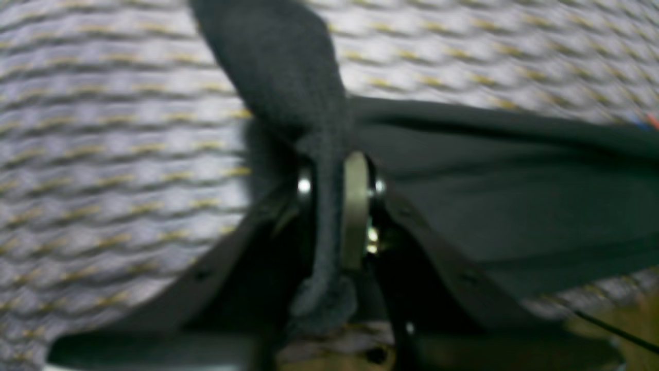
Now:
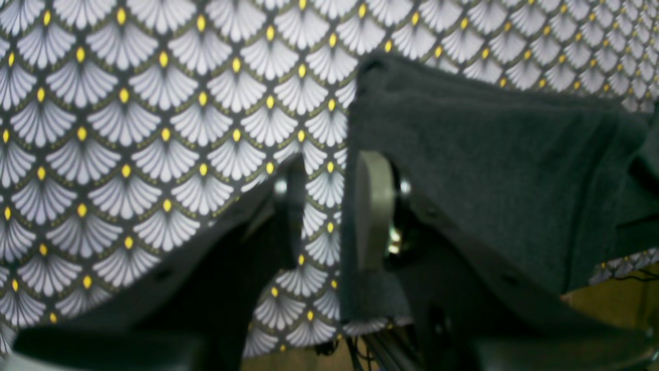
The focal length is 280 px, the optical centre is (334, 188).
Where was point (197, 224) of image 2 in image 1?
hidden
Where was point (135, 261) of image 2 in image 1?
hidden
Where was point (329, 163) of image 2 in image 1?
hidden
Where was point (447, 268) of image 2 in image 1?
on the gripper
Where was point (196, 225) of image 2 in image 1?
hidden
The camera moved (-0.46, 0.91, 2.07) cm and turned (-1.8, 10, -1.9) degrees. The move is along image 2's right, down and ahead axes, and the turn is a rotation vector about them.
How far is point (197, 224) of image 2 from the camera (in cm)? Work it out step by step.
Match in image 1: hidden, so can't triangulate
Estimated depth ≈ 16.6 cm
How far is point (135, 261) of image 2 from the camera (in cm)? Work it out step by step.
Match in image 1: hidden, so can't triangulate
Estimated depth ≈ 15.8 cm
